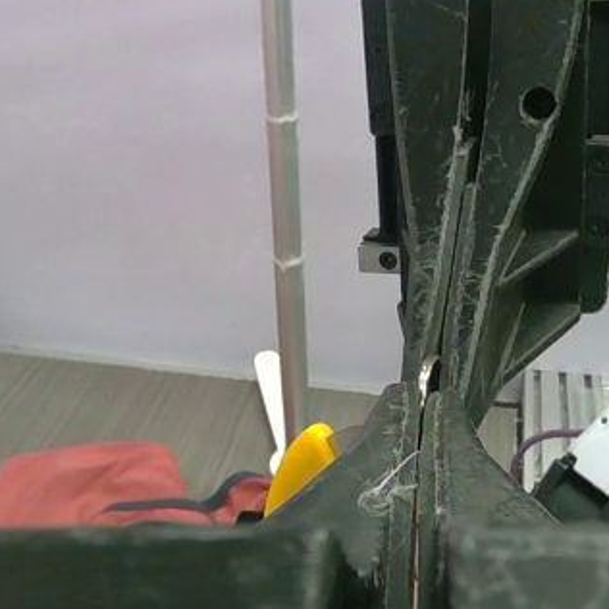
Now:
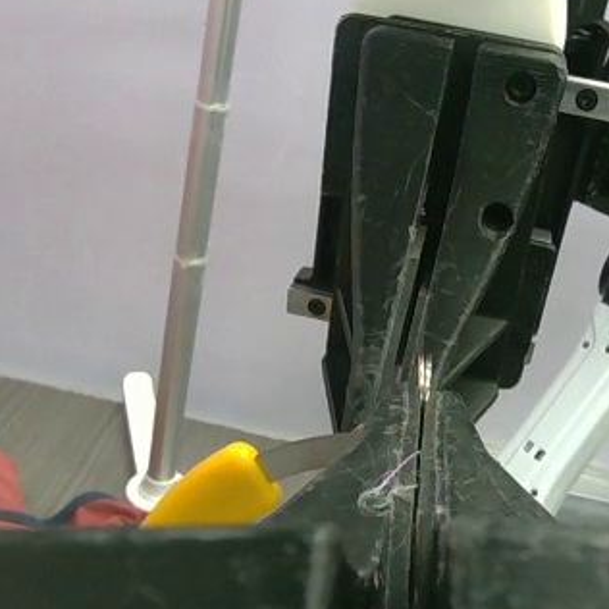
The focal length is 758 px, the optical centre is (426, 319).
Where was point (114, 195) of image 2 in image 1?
[216, 193]
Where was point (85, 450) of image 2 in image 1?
[230, 430]
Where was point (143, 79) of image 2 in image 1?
[222, 80]
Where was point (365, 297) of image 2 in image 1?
moved
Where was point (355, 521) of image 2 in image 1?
on the gripper
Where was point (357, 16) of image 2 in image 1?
moved
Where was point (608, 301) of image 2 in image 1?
out of view
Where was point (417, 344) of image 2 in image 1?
moved
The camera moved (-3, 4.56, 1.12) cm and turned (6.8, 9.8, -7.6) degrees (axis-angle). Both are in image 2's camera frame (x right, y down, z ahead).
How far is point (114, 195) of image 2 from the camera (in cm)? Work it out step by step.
In image 1: (216, 193)
Lens distortion: small
With the camera's turn undone = (216, 193) rotated by (-6.8, -9.8, 7.6) degrees = (87, 242)
Disparity in y = 242 - 195 = 47 px
Pixels from centre = 242 - 319 = -77 px
Depth = (focal length × move down - pixels from centre × move ahead) / disparity = (758 × 4.56 - (-77) × 1.12) / 47 = (3456.48 - (-86.24)) / 47 = 3542.72 / 47 = 75.4 cm
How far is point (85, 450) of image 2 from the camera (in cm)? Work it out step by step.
In image 1: (230, 430)
Lens distortion: small
With the camera's turn undone = (230, 430) rotated by (-6.8, -9.8, 7.6) degrees = (56, 496)
Disparity in y = 496 - 450 = 46 px
Pixels from centre = 496 - 319 = 177 px
Depth = (focal length × move down - pixels from centre × move ahead) / disparity = (758 × 4.56 - 177 × 1.12) / 46 = (3456.48 - 198.24) / 46 = 3258.24 / 46 = 70.8 cm
